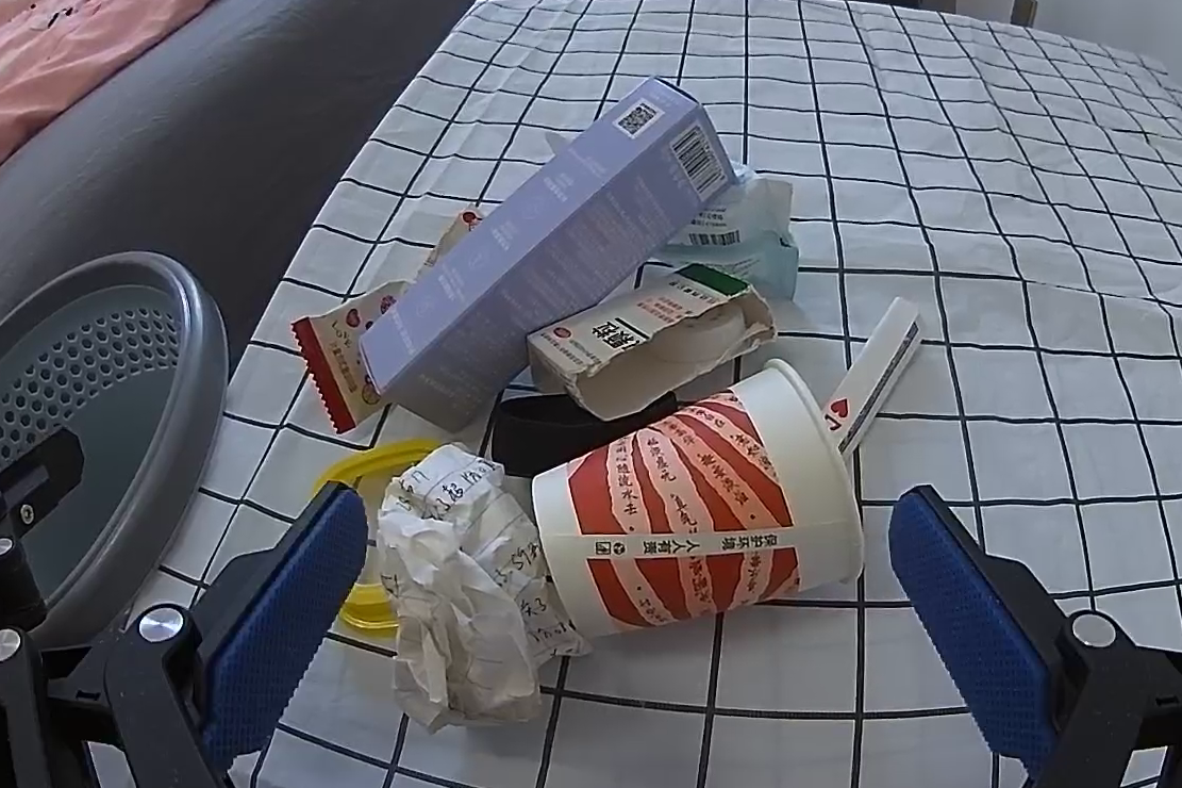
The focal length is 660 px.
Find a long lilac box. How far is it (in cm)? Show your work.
Location: (545, 255)
Opposite edges: (390, 402), (706, 112)
Span in pixels = √((706 − 390)² + (402 − 112)²) = 429 px
True span ≈ 15.0 cm
Depth = focal length × true span ÷ span in pixels = 660 × 15.0 ÷ 429 = 23.1 cm
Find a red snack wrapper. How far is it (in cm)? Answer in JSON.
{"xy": [337, 361], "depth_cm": 23.9}
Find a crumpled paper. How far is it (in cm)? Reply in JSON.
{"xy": [459, 604], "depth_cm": 13.8}
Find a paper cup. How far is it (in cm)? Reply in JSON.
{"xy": [697, 514], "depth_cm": 15.9}
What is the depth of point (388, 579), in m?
0.144
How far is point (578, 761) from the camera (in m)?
0.161
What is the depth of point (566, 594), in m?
0.160
